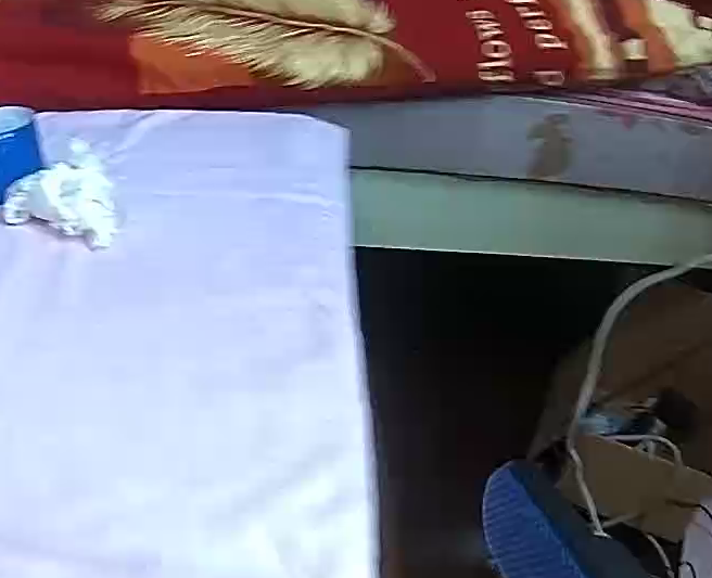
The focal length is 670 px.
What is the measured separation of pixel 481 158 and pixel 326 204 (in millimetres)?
316

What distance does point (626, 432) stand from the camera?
34.12 inches

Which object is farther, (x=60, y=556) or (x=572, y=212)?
(x=572, y=212)

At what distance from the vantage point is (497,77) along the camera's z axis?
65.0 centimetres

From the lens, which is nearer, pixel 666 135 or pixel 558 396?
pixel 666 135

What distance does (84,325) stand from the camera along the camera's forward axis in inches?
12.14

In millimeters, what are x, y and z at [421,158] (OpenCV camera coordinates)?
(73, -137, 701)

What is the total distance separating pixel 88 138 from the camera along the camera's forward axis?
519 millimetres

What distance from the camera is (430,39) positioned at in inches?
25.06

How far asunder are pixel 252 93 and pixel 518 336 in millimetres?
677

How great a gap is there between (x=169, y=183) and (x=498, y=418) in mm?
641

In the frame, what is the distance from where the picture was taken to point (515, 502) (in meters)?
0.108

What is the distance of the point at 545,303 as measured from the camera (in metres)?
1.182

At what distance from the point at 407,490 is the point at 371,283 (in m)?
0.461

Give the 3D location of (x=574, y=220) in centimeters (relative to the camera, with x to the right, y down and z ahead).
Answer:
(26.9, -8.0, 77.8)

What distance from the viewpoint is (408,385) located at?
38.38 inches

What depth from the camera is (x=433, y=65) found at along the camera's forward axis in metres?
0.635

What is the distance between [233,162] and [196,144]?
0.047 metres

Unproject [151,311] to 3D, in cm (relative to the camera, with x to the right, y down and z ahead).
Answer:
(-10.3, 1.2, 32.6)

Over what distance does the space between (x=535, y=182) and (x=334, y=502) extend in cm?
58.3

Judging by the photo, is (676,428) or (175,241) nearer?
(175,241)

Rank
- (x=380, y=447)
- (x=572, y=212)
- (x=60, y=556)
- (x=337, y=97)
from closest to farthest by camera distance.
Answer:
(x=60, y=556) < (x=337, y=97) < (x=572, y=212) < (x=380, y=447)

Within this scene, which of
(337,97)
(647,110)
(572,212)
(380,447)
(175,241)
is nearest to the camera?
(175,241)
